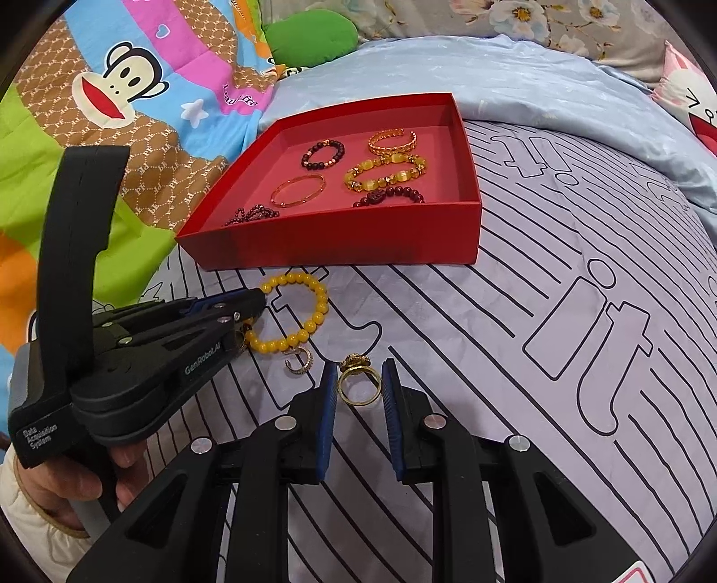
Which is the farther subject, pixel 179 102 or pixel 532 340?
pixel 179 102

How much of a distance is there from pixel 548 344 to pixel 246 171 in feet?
1.107

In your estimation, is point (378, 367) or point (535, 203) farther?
point (535, 203)

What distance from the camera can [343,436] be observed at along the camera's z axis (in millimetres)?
137

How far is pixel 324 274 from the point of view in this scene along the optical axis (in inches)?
7.88

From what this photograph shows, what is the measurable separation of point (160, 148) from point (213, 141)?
0.107 meters

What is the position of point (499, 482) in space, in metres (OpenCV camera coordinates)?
(0.041, 0.053, 0.061)

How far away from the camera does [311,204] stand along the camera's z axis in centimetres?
25.4

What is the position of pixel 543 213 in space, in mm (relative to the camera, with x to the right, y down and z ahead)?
(149, -72, 182)

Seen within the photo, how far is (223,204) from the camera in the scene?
0.258 metres

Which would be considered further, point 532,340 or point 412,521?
point 532,340

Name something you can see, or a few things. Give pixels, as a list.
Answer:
- gold ring (359, 386)

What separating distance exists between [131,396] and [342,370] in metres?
0.112

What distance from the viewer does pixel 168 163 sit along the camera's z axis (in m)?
0.314

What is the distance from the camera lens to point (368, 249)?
0.179m

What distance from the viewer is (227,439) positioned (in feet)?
0.488

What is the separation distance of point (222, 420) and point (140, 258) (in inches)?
10.58

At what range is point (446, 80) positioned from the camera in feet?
1.062
